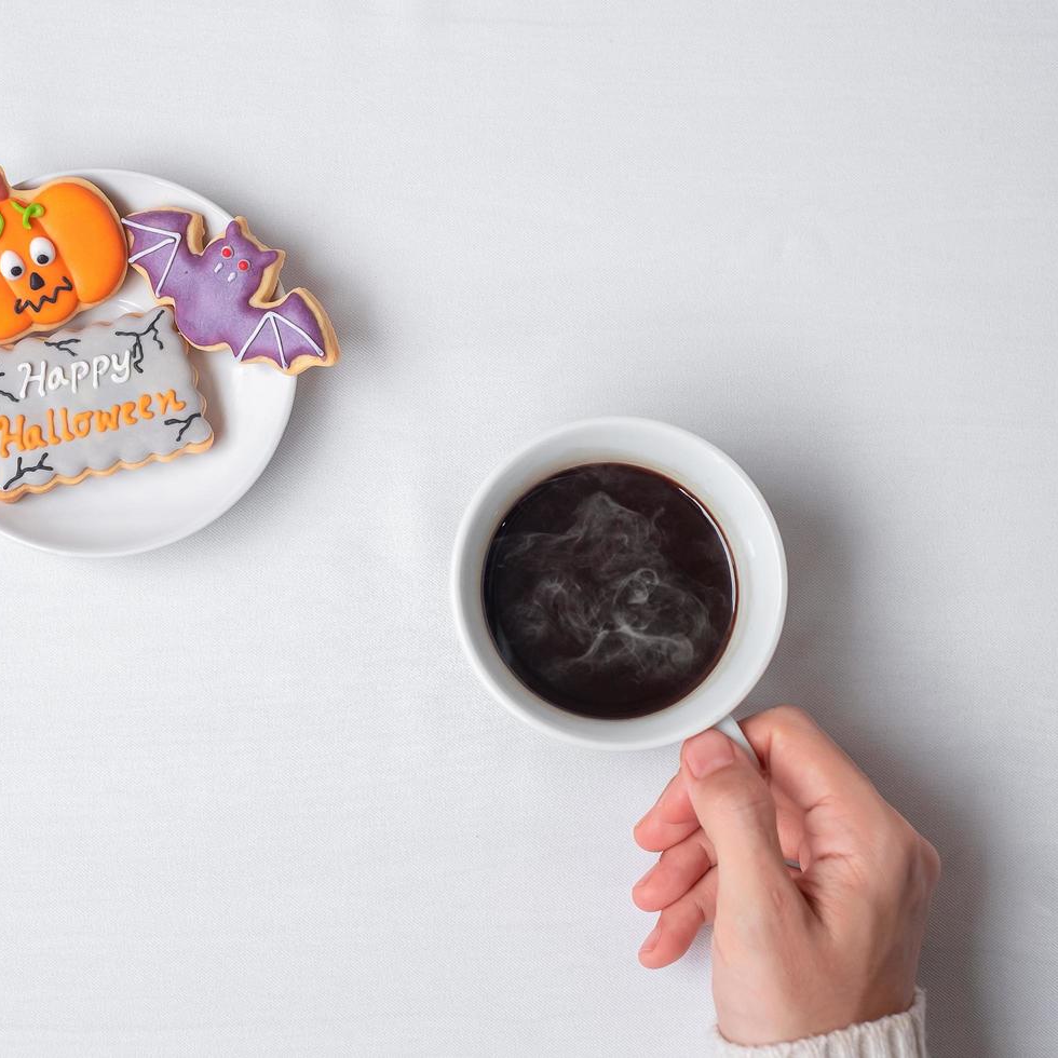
Operator: Edge to edge, how wide is the white ceramic coffee cup located at 740,541 (inches)? Digits only.
Robot: 4.6
Operator: How far is the white plate located at 125,490 from where the picture was taken (inches)? Digits only.
Robot: 21.6
